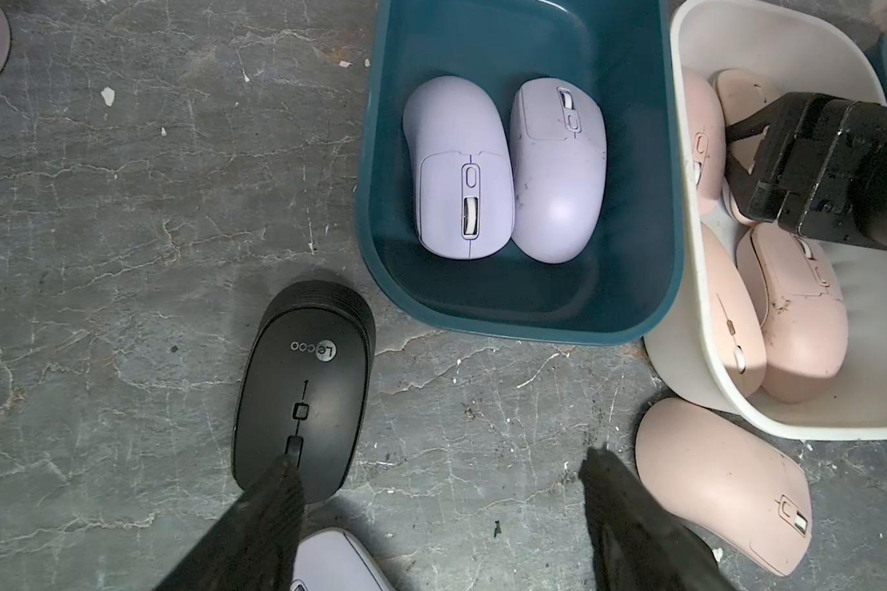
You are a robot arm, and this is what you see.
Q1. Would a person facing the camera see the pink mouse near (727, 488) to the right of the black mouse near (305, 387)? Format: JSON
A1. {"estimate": "no"}

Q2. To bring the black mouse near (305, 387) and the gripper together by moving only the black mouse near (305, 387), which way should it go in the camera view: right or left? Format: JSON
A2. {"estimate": "right"}

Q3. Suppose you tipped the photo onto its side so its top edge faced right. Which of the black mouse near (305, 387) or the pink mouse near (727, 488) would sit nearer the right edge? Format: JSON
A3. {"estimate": "the black mouse"}

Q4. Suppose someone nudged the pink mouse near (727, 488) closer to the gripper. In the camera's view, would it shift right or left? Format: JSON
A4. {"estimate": "left"}

